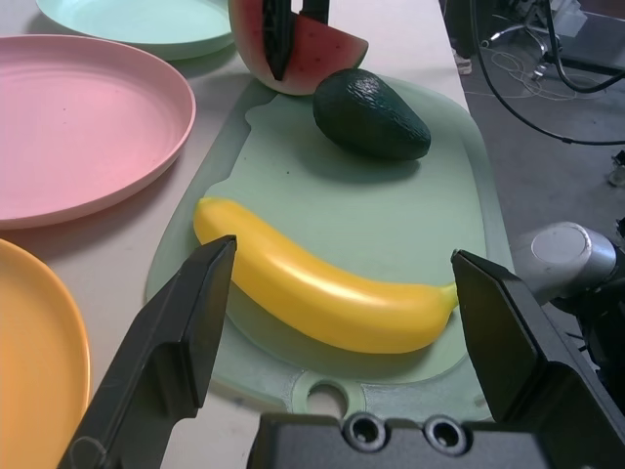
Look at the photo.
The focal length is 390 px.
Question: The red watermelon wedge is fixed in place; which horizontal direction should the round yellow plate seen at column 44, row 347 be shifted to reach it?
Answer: right

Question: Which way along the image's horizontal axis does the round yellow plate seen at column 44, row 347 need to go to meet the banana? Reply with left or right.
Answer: right

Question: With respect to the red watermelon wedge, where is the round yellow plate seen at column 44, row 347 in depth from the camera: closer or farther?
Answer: closer

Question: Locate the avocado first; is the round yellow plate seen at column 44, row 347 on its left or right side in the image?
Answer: left

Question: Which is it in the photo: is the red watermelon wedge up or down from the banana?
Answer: up

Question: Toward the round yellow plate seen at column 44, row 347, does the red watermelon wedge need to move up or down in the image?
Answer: down

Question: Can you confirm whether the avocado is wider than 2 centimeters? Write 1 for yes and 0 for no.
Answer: 1

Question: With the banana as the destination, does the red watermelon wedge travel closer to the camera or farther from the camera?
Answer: closer

